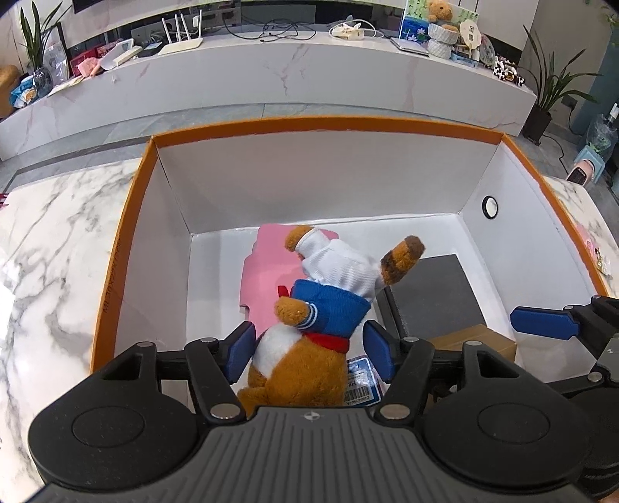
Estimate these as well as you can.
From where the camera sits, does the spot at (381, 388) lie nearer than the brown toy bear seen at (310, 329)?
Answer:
nope
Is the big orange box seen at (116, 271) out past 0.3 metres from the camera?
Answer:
nope
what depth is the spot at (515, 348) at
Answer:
13.7 centimetres
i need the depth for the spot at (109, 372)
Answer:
6.9 centimetres
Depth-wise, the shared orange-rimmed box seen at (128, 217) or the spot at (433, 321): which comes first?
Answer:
the shared orange-rimmed box seen at (128, 217)
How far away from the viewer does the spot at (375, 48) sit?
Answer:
87.3 centimetres
